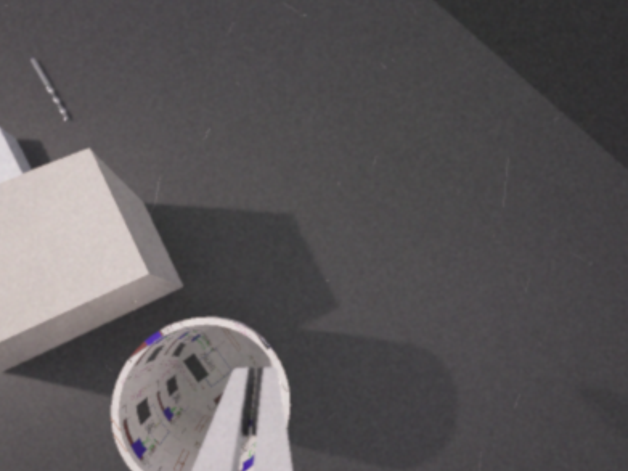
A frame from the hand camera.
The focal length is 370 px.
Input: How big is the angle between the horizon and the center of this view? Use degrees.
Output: 75°.
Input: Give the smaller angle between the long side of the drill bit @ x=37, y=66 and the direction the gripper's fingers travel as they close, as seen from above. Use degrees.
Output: 59°.
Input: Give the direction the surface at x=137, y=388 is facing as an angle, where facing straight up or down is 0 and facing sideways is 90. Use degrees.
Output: 89°.
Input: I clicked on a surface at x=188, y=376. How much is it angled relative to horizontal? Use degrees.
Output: 0°.
